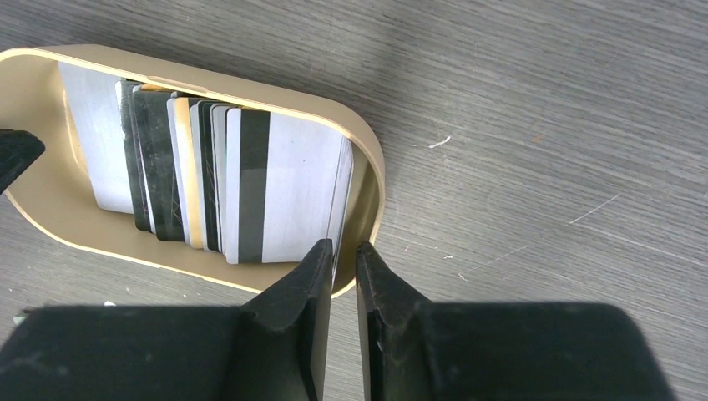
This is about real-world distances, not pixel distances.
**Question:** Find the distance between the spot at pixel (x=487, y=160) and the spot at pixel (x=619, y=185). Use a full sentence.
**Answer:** The spot at pixel (x=487, y=160) and the spot at pixel (x=619, y=185) sit about 70 mm from each other.

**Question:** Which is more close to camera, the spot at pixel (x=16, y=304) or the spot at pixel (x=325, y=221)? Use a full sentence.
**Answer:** For the spot at pixel (x=16, y=304) versus the spot at pixel (x=325, y=221), closer to the camera is the spot at pixel (x=325, y=221).

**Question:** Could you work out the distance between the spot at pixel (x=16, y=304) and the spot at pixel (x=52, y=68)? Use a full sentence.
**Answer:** Measured point to point, the spot at pixel (x=16, y=304) and the spot at pixel (x=52, y=68) are 223 mm apart.

